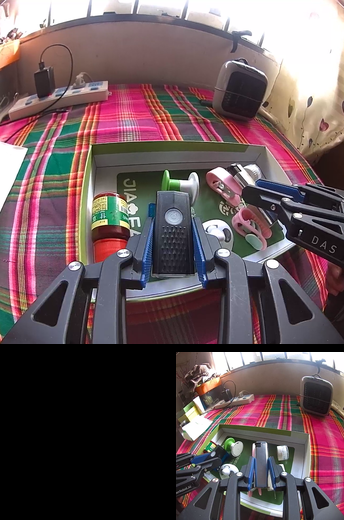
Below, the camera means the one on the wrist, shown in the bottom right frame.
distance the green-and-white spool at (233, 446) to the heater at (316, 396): 27.3 cm.
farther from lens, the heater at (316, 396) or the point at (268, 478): The heater at (316, 396).
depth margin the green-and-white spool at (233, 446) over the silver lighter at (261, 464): 3.5 cm.
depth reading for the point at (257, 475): 10.5 cm.
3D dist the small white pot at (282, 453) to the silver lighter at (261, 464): 4.1 cm.
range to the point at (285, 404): 30.9 cm.
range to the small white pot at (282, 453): 12.9 cm.
